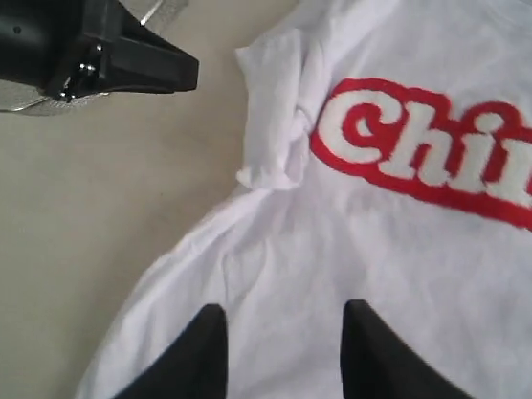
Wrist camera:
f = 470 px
Q: Determine whether the white T-shirt @ (413, 176) is positioned to the right of the gripper in the frame.
A: Yes
